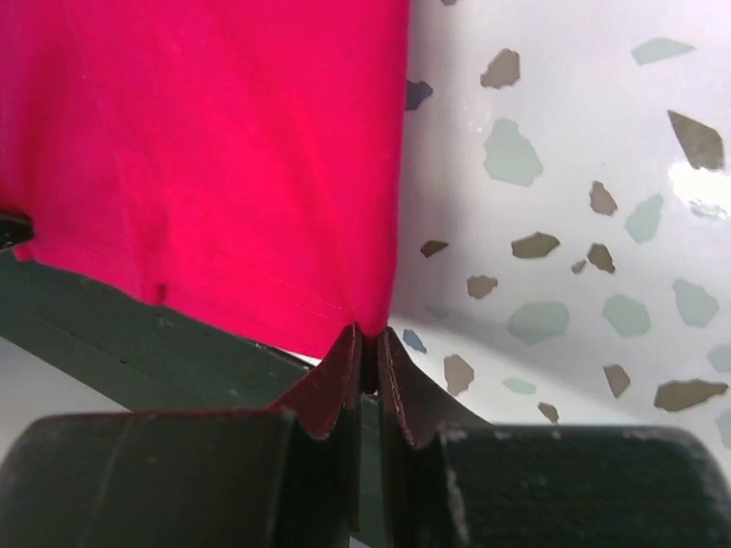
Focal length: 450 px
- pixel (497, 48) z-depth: 115 mm
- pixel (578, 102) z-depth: 113 mm
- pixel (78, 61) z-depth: 172 mm
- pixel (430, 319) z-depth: 166 mm
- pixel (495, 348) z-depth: 161 mm
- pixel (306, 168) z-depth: 155 mm
